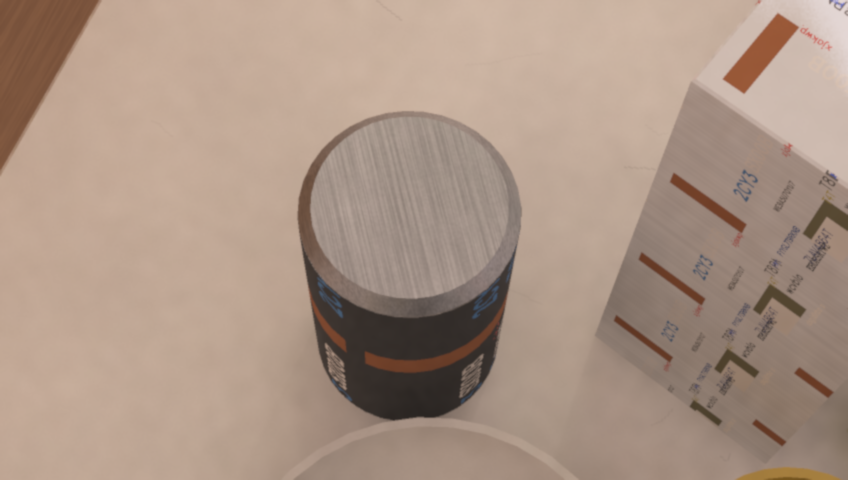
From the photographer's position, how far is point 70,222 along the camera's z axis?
0.562m

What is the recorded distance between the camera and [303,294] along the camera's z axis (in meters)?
0.552

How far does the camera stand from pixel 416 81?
587mm

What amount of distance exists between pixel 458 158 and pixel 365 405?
12.1 centimetres

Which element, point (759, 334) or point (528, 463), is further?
point (528, 463)

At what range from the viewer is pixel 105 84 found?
0.584 meters

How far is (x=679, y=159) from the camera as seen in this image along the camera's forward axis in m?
0.400

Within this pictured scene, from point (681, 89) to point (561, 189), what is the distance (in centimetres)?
6.6

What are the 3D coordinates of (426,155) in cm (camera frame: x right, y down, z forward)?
(0.1, -2.5, 43.9)

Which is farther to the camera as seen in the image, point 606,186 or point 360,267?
point 606,186

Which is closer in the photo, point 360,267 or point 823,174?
point 823,174

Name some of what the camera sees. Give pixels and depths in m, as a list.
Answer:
- can [408,261]: 0.426 m

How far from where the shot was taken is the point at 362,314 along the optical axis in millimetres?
431

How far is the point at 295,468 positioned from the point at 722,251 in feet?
0.518

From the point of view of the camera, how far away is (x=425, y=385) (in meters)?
0.489

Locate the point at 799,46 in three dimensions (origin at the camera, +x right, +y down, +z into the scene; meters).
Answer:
(0.093, -0.048, 0.368)

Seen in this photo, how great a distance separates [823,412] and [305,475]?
19.1 centimetres

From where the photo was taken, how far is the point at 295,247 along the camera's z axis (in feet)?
1.834
